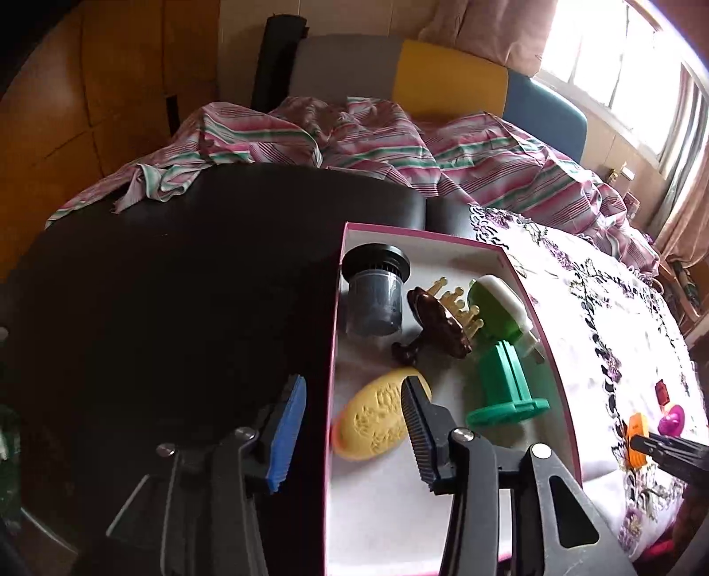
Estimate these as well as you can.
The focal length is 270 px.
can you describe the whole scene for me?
black grippers reach in from the bottom over a shallow white box with pink edges, which holds a yellow oval item, a green plastic piece, a dark-lidded container and a few other things. around it are a black padded surface, a white cloth with a floral pattern and a rumpled striped cloth. behind that there's a grey, yellow and blue cushion or backrest, with a bright window on the right.
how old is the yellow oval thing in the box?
can't tell its age from a photo.
From where this photo was taken, how far away is pixel x=389, y=224?
34.5 centimetres.
How far does the camera sit from pixel x=507, y=465?
6.4 centimetres.
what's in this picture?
a pink-edged white box holding a few small objects sits on a bed or couch, with black gripper fingers in the foreground.
Which object has the greater depth, the pink box at x=458, y=472 or pixel x=480, y=172?
Pixel x=480, y=172.
Find the depth of pixel x=317, y=351.
21.9 centimetres.
